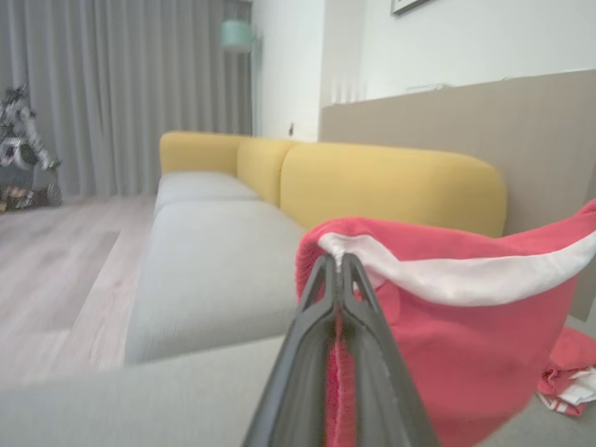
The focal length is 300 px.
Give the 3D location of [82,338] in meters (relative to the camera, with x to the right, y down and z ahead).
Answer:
(-0.719, 0.386, 1.069)

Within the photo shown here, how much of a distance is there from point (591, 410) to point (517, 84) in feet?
2.546

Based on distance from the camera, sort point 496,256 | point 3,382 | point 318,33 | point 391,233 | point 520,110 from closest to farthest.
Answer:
point 391,233
point 496,256
point 520,110
point 3,382
point 318,33

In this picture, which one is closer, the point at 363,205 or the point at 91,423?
the point at 91,423

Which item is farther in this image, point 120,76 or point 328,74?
point 120,76

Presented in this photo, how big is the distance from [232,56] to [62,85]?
5.359 feet

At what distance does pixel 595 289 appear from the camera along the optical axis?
75.6 cm

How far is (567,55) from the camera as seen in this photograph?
2.760ft

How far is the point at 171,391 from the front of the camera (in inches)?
15.18

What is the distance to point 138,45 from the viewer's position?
318.2 cm

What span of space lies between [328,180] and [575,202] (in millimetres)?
744

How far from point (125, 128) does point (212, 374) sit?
3.523 metres

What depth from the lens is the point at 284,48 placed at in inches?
96.80

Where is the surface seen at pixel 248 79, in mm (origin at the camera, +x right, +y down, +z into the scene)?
(-557, -1633, 3599)

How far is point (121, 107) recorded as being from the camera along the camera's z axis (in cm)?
326.1

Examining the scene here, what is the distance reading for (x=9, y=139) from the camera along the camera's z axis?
2676mm

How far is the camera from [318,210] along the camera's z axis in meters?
1.219

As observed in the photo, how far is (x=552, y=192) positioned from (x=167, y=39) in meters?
3.681

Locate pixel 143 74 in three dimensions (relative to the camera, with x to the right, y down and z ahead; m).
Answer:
(-1.538, -1.486, 3.255)

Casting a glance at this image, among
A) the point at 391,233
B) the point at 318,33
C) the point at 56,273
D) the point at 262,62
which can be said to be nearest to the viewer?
the point at 391,233

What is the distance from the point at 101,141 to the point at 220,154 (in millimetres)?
1376

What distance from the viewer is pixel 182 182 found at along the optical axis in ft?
6.963

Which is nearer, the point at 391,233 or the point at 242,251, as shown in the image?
the point at 391,233
